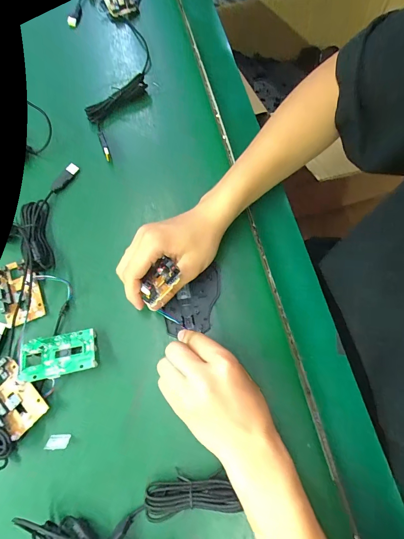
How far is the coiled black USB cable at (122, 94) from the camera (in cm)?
46.3
